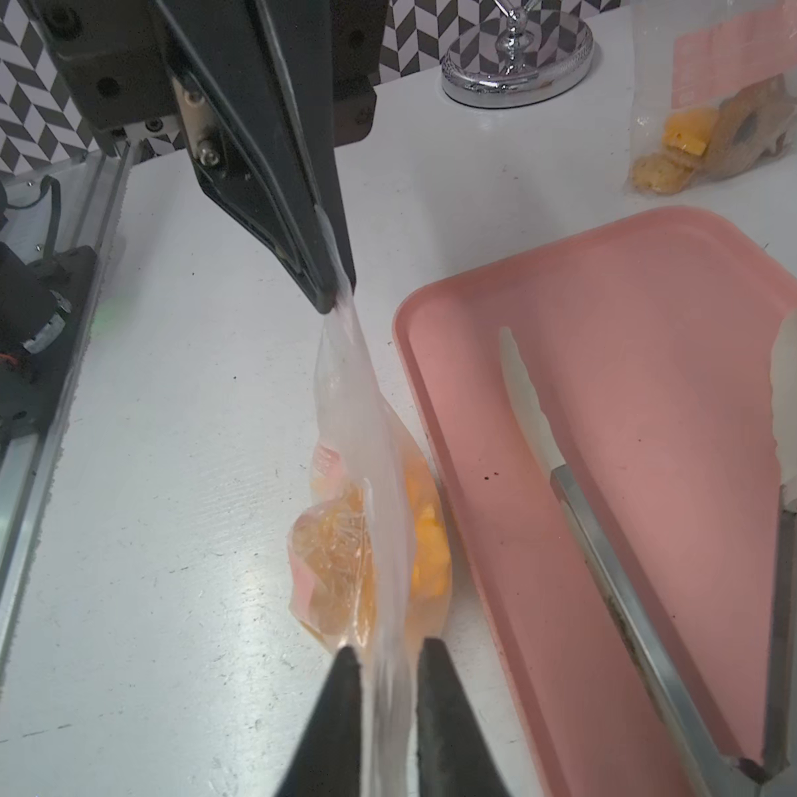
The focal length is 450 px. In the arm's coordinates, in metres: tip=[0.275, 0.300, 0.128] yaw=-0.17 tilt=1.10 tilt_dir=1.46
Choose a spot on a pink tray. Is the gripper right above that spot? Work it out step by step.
Pink tray: at (645, 308)
Spot straight below the gripper: (396, 717)
Error right in the image ≈ 0.168 m
Error up in the image ≈ 0.204 m
Image right, in the arm's axes = (cos(yaw), sin(yaw)) = (cos(-0.17), sin(-0.17)) = (0.986, -0.169)
Image up, in the arm's axes = (-sin(yaw), cos(yaw)) = (0.169, 0.986)
Move = error right × image right + error up × image up = 0.168 × (0.986, -0.169) + 0.204 × (0.169, 0.986) = (0.200, 0.173) m
Goal = tip + move = (0.275, 0.300) + (0.200, 0.173) = (0.475, 0.473) m
Length of the move = √(0.200² + 0.173²) = 0.264 m
Lined up (within 0.02 m)? 0.264 ≥ 0.02, so no
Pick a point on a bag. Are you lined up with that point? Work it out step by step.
Bag: at (724, 59)
Spot straight below the gripper: (396, 717)
Error right in the image ≈ 0.232 m
Error up in the image ≈ 0.332 m
Image right, in the arm's axes = (cos(yaw), sin(yaw)) = (cos(-0.17), sin(-0.17)) = (0.986, -0.169)
Image up, in the arm's axes = (-sin(yaw), cos(yaw)) = (0.169, 0.986)
Move = error right × image right + error up × image up = 0.232 × (0.986, -0.169) + 0.332 × (0.169, 0.986) = (0.285, 0.288) m
Goal = tip + move = (0.275, 0.300) + (0.285, 0.288) = (0.560, 0.588) m
Length of the move = √(0.285² + 0.288²) = 0.405 m
Lined up (within 0.02 m)? 0.405 ≥ 0.02, so no
